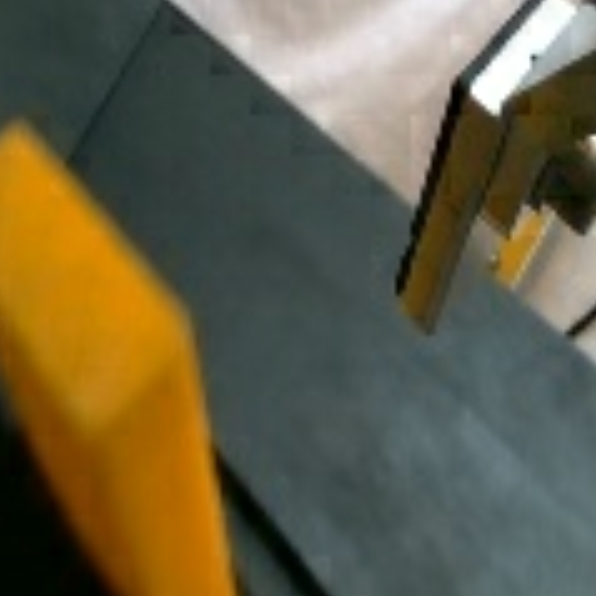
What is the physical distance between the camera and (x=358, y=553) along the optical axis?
0.393 meters

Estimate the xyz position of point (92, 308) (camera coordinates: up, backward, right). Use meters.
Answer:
(-0.001, -0.122, -0.033)

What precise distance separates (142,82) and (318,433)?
26.2 centimetres

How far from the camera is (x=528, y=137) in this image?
0.367 ft

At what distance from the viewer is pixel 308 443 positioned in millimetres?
422

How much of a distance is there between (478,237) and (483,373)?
1.137ft

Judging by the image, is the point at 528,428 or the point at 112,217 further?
the point at 112,217

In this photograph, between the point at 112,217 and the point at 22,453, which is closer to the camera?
the point at 22,453

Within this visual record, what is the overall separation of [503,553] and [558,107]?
321 mm

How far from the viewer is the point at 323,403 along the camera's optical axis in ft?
1.436

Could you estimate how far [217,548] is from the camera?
163 mm

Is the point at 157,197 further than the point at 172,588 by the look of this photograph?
Yes

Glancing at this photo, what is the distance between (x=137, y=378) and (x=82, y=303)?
1.5cm

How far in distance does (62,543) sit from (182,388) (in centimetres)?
6.2

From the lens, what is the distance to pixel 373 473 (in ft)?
1.368

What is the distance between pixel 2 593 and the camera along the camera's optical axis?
175 millimetres

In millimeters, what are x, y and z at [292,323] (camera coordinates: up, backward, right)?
(-10, -465, -4)

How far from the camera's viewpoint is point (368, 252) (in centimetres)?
50.3

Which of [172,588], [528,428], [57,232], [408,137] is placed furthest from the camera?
[408,137]

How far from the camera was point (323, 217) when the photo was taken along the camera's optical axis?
515mm

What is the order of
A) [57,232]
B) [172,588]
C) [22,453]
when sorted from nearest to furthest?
1. [57,232]
2. [172,588]
3. [22,453]

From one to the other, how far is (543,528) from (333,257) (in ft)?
0.549

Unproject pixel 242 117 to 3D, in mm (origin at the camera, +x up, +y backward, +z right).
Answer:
(98, -562, -41)
